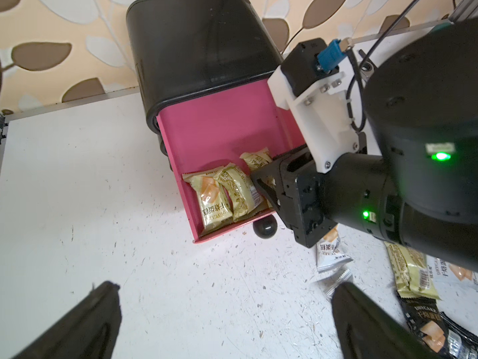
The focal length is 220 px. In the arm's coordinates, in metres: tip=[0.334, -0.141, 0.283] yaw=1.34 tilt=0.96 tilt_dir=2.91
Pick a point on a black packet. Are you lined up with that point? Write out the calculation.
Black packet: at (422, 310)
Spot straight below the gripper: (226, 294)
Gap right in the picture ≈ 0.273 m
Gap up in the picture ≈ -0.019 m
Picture right, in the arm's axes = (cos(yaw), sin(yaw)) = (cos(1.34), sin(1.34)) = (0.229, 0.973)
Picture up, in the arm's axes = (-sin(yaw), cos(yaw)) = (-0.973, 0.229)
Move = gap right × picture right + gap up × picture up = 0.273 × (0.229, 0.973) + (-0.019) × (-0.973, 0.229) = (0.081, 0.261) m
Goal = tip + move = (0.334, -0.141) + (0.081, 0.261) = (0.415, 0.120) m
Distance to move = √(0.081² + 0.261²) = 0.273 m
Lined up (within 0.02 m)? 0.273 ≥ 0.02, so no
